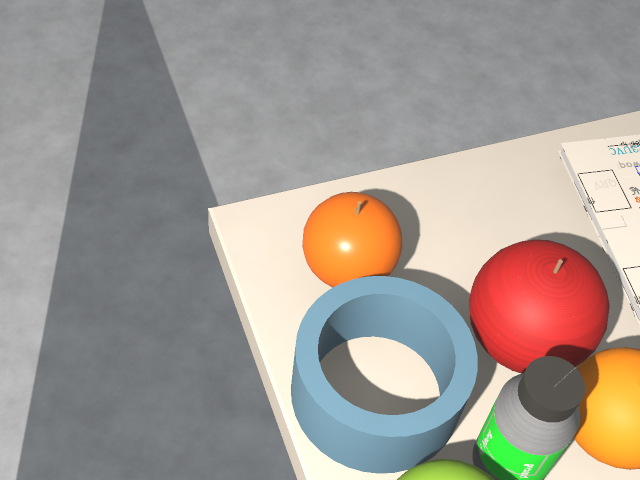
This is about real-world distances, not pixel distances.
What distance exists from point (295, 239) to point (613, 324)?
0.689ft

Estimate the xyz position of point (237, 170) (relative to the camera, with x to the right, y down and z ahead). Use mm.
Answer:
(-149, -126, 1688)

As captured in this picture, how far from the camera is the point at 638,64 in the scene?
1.942m

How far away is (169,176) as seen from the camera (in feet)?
5.470

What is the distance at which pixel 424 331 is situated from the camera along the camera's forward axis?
1.794ft

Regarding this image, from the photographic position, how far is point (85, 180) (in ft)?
5.404

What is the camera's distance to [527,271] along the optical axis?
0.521 m

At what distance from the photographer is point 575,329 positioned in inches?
20.20

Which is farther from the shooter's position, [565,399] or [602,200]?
[602,200]

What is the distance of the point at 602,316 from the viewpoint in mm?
524

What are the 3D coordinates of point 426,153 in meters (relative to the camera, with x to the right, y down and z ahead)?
(0.199, -0.162, 1.747)

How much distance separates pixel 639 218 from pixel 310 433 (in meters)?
0.277

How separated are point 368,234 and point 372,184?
10.2 cm

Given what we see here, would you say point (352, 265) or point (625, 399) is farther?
point (352, 265)

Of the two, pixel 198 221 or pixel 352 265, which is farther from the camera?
pixel 198 221

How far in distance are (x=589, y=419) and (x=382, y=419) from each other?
113 mm

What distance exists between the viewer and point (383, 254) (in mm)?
555
